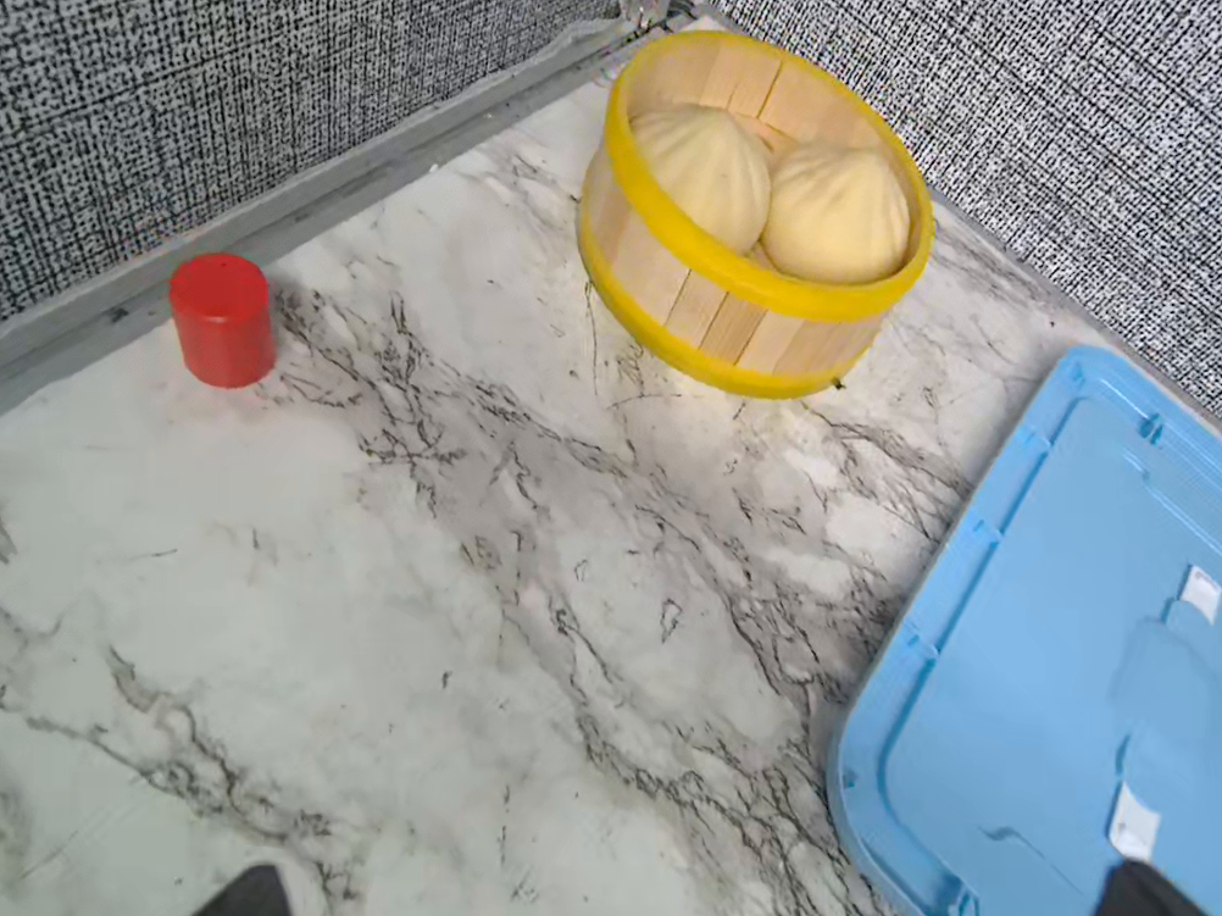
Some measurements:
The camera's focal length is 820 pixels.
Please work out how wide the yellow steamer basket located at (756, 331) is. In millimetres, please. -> Looks like 143 mm.
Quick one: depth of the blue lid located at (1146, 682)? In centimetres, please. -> That's 37.4 cm.
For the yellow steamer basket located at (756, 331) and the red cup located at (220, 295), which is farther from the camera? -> The yellow steamer basket is more distant.
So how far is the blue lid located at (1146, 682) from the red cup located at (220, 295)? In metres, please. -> Straight line: 0.407 m.
